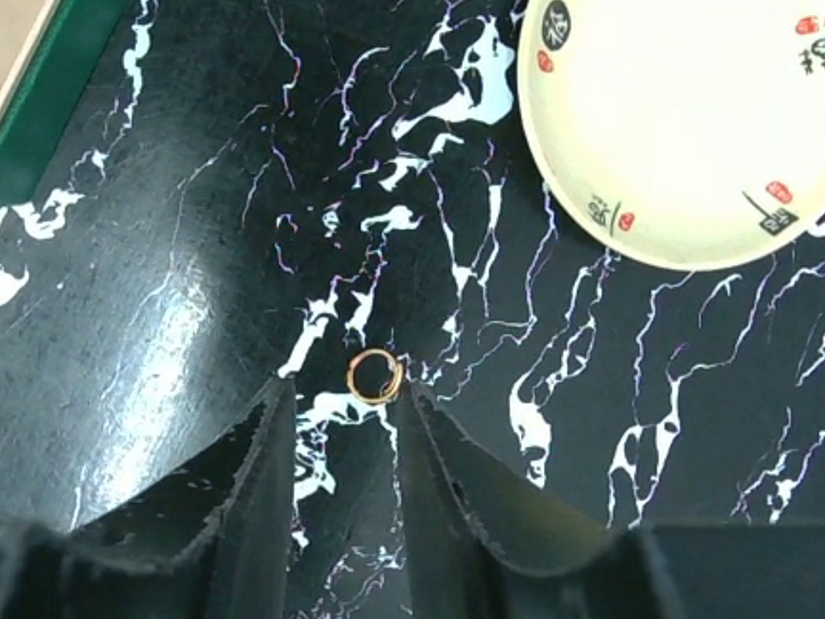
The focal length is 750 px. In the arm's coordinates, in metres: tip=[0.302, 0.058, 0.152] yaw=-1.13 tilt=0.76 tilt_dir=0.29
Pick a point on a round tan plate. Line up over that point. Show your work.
Round tan plate: pixel (705, 62)
Spot straight below the gripper: (297, 305)
Offset right in the picture ≈ 0.163 m
Offset up in the picture ≈ 0.095 m
Picture right, in the arm's axes = (cos(yaw), sin(yaw)) = (cos(-1.13), sin(-1.13)) = (0.427, -0.904)
Picture up, in the arm's axes = (-sin(yaw), cos(yaw)) = (0.904, 0.427)
Move = offset right × picture right + offset up × picture up = 0.163 × (0.427, -0.904) + 0.095 × (0.904, 0.427) = (0.155, -0.107) m
Target = tip + move = (0.302, 0.058) + (0.155, -0.107) = (0.457, -0.049) m
Distance to move = √(0.155² + (-0.107)²) = 0.188 m
Lined up before the move (within 0.02 m)? 0.188 ≥ 0.02, so no
